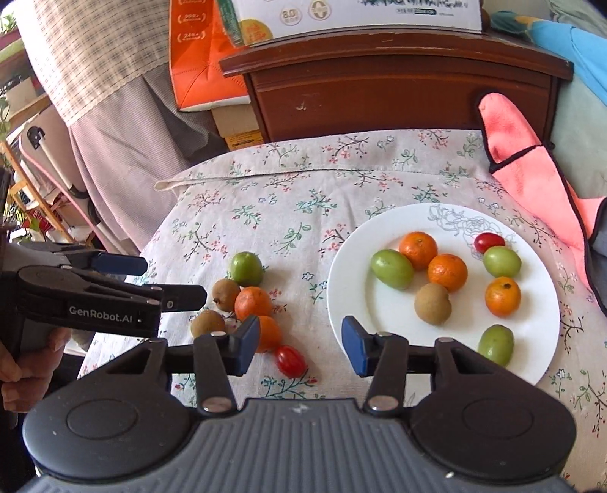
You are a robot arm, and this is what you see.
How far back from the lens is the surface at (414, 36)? about 9 in
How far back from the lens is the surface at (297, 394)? about 7 in
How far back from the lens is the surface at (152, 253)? about 13 in
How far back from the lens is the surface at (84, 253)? about 8 in
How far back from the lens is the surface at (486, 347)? about 6 in
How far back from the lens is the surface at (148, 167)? about 21 in
